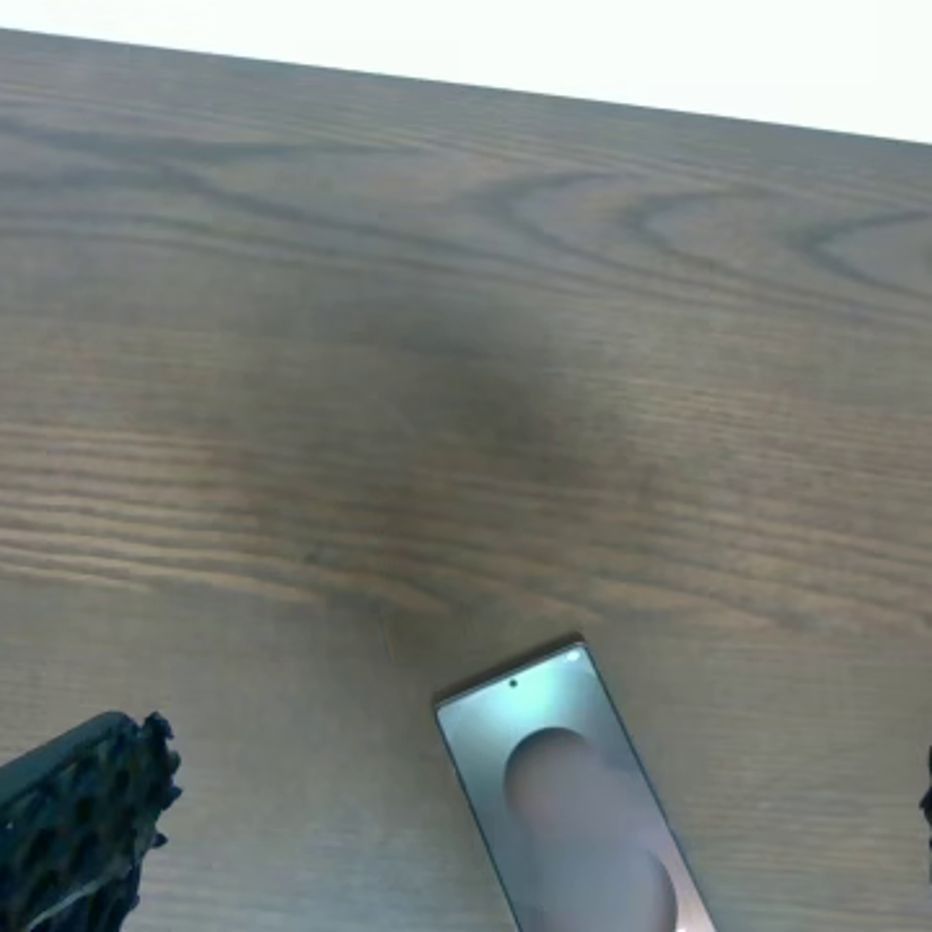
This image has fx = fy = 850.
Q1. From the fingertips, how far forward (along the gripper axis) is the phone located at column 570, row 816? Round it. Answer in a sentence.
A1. Counting only the direction the gripper points, the phone located at column 570, row 816 is ahead of the jaw tips by 19 cm.

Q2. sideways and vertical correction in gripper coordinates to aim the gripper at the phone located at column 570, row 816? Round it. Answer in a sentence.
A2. The sideways and vertical offset from the gripper's axis to the phone located at column 570, row 816 is 1 cm to the right and 22 cm down.

